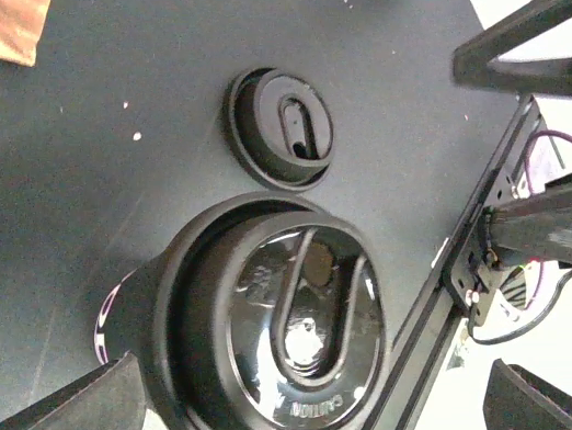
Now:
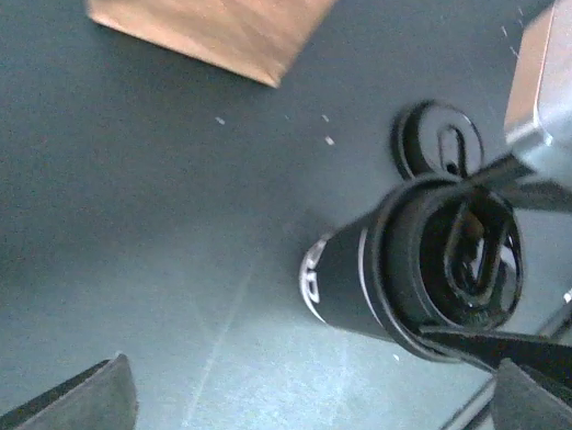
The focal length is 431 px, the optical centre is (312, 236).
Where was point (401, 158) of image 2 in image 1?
[238, 146]
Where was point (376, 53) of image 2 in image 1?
[185, 7]
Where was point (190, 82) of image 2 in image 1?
out of view
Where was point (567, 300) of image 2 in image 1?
[433, 267]
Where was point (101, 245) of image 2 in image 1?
out of view
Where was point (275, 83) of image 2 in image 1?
[28, 59]
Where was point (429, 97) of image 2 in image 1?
[261, 64]
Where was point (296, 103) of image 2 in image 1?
[75, 85]
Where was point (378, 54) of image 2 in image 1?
[188, 9]
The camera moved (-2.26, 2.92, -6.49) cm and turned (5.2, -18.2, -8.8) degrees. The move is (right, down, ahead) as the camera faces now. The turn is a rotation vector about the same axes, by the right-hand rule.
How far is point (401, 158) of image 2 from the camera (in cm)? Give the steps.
In image 1: (238, 146)
Lens distortion: small
Corrected for the turn = (238, 146) rotated by (-5.2, 18.2, 8.8) degrees = (387, 187)
Disparity in y = 187 − 158 = 29 px
Pixels from centre = 187 − 236 = -49 px
Depth = (focal length × move down − pixels from centre × move ahead) ÷ disparity = (431 × 2.92 − (-49) × (-6.49)) ÷ 29 = (1258.52 − 318.01) ÷ 29 = 940.51 ÷ 29 = 32.4 cm
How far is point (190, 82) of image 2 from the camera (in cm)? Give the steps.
In image 1: out of view, so can't triangulate
Depth by eye ≈ 27.5 cm
